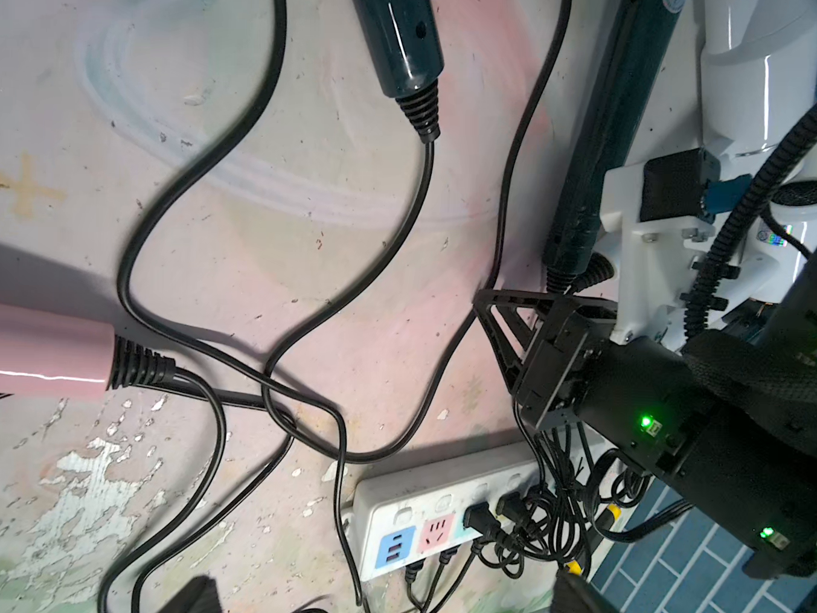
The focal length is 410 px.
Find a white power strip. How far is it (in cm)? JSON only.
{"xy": [407, 511], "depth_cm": 31.9}
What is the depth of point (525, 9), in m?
0.233
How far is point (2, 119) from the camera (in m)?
0.151
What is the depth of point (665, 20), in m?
0.229
